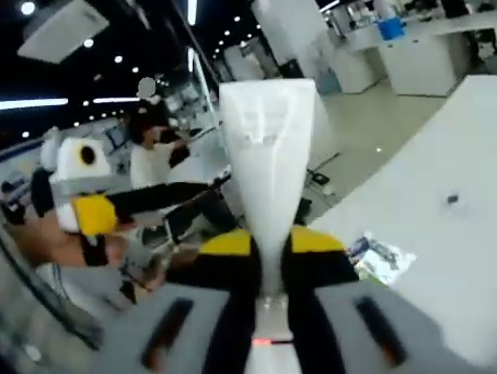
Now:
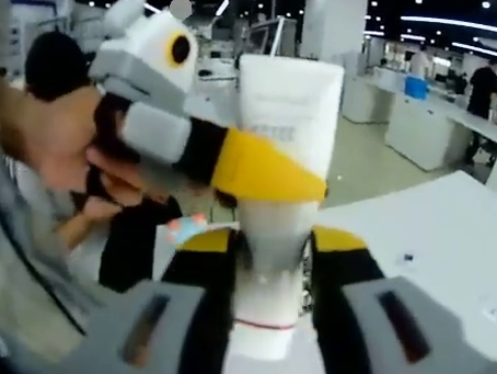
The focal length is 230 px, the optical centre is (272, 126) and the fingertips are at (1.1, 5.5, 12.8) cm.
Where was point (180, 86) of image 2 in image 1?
[98, 177]
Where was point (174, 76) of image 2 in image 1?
[94, 172]
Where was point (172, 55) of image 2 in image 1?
[85, 162]
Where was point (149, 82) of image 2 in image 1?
[85, 186]
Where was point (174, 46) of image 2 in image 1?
[83, 156]
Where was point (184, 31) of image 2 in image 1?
[85, 142]
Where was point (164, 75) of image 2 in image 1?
[88, 175]
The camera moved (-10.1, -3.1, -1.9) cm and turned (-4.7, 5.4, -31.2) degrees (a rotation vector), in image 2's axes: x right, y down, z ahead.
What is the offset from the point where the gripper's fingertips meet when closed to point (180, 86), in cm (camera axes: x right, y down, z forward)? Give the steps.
Same point in image 1: (98, 177)
Lens distortion: too large to triangulate
Depth ≈ 16.8 cm
Right of the camera ≈ -7.3 cm
Down from the camera ≈ -3.2 cm
Offset = (right, down, depth) - fingertips = (-7.3, -3.2, 16.8) - (1.1, 5.5, 12.8) = (-8.4, -8.7, 4.0) cm
Between the fingers? no
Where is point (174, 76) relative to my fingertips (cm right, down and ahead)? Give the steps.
Same point in image 1: (94, 172)
Lens distortion: too large to triangulate
Depth ≈ 15.8 cm
Right of the camera ≈ -7.4 cm
Down from the camera ≈ -3.8 cm
Offset = (right, down, depth) - fingertips = (-7.4, -3.8, 15.8) - (1.1, 5.5, 12.8) = (-8.5, -9.3, 3.0) cm
Between the fingers? no
